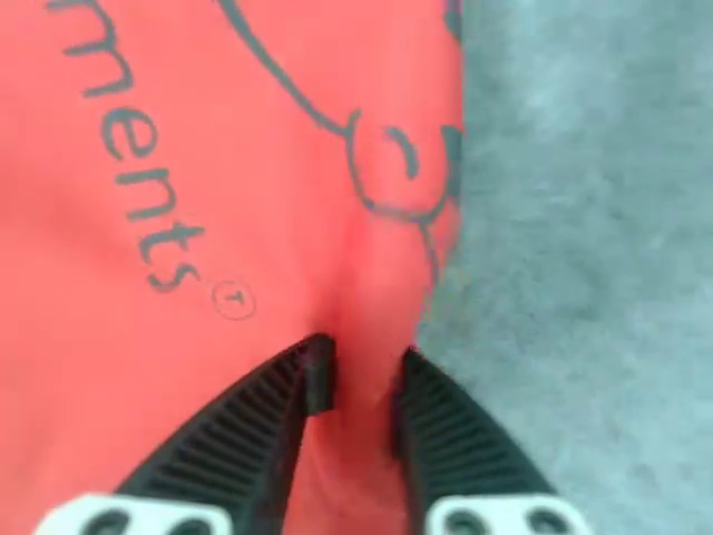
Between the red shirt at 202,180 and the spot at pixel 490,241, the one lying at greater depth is the spot at pixel 490,241.
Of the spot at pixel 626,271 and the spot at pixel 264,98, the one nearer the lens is the spot at pixel 264,98.
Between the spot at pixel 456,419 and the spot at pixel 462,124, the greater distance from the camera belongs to the spot at pixel 462,124.
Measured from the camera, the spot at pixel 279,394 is 4.3 inches away.
